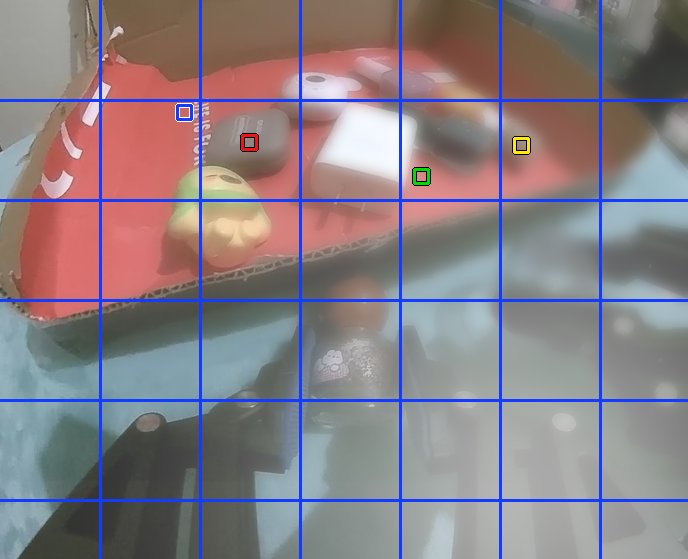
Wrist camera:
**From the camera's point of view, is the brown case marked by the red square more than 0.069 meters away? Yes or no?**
Yes.

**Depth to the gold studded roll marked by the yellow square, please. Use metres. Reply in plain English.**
Its depth is about 0.178 meters.

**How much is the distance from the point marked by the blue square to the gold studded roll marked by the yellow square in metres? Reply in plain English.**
The distance is about 0.248 meters.

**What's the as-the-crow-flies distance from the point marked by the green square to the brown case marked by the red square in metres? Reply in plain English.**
Roughly 0.100 meters.

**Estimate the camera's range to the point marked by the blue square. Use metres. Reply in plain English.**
Its depth is about 0.216 meters.

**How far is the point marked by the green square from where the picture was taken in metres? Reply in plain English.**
I'd say 0.182 meters.

